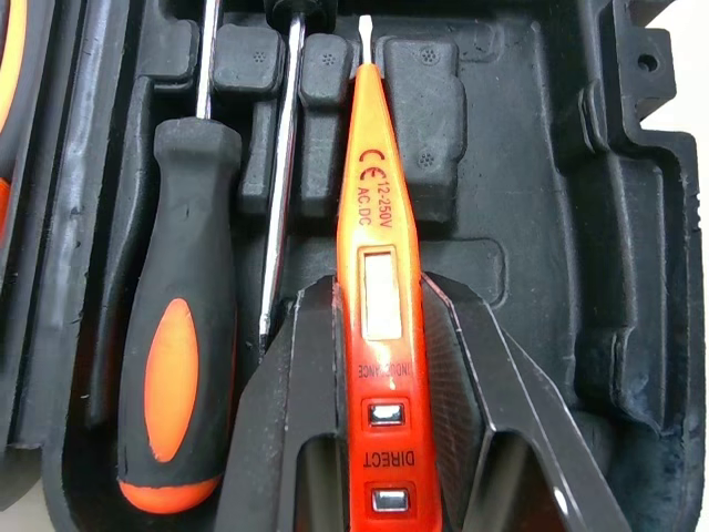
The camera sees the orange tester pen at 372,200 at a depth of 99 mm.
Of the spot at 387,278 and the spot at 394,77, nearest the camera position is the spot at 387,278.
The real-world distance between the orange tester pen at 372,200 and the spot at 122,139 is approximately 65 mm.
The depth of the fatter black-and-orange screwdriver at 177,365 is 93 mm.
The spot at 174,198 sits 105 mm from the camera.
From the fatter black-and-orange screwdriver at 177,365 to the spot at 629,150 it is 115 mm.
